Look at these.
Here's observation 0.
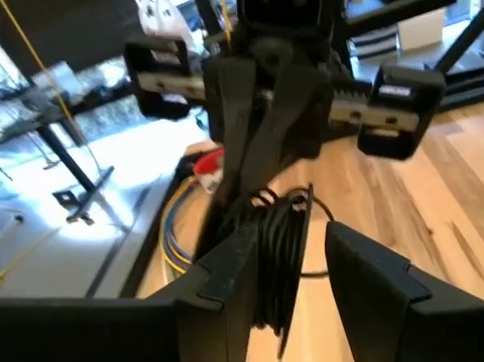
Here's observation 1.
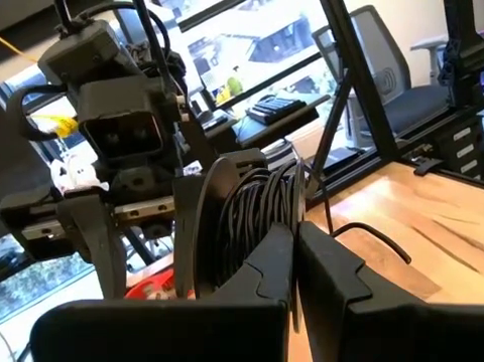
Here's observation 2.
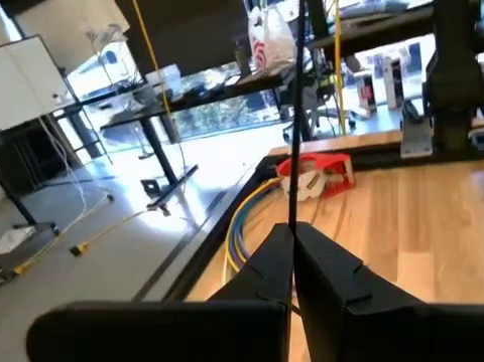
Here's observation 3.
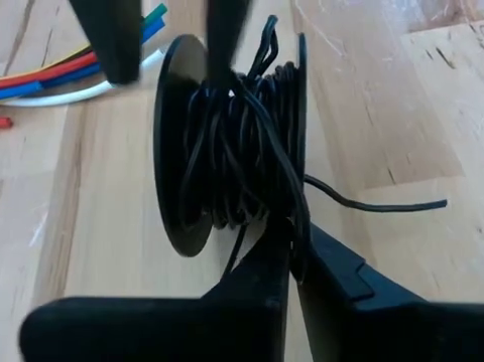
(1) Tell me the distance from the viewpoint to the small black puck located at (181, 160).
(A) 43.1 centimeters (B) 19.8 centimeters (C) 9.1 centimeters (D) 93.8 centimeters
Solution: (C) 9.1 centimeters
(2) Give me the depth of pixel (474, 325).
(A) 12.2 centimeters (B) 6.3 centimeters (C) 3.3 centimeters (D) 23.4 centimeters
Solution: (C) 3.3 centimeters
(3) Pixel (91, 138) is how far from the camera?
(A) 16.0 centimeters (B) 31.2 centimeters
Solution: (A) 16.0 centimeters
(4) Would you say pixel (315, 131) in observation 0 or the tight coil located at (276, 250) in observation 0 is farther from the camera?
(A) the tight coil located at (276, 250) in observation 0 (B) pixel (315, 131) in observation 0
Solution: (B) pixel (315, 131) in observation 0
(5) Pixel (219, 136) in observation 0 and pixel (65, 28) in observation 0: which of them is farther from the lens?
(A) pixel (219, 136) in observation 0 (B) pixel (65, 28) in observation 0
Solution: (B) pixel (65, 28) in observation 0
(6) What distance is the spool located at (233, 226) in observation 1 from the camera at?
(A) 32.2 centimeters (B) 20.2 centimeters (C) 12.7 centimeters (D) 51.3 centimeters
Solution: (C) 12.7 centimeters
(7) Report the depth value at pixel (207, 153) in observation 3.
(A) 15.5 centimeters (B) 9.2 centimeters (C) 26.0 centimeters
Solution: (B) 9.2 centimeters
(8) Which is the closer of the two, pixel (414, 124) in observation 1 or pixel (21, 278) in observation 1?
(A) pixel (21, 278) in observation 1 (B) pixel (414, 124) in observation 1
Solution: (B) pixel (414, 124) in observation 1
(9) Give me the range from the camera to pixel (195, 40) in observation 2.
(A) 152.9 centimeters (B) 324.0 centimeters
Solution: (B) 324.0 centimeters
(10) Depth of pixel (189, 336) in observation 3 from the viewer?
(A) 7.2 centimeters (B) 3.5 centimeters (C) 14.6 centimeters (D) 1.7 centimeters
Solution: (B) 3.5 centimeters
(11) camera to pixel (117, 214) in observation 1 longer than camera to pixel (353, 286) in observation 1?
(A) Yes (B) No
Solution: (A) Yes
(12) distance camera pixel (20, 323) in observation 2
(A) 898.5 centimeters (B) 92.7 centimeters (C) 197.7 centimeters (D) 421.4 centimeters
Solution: (C) 197.7 centimeters
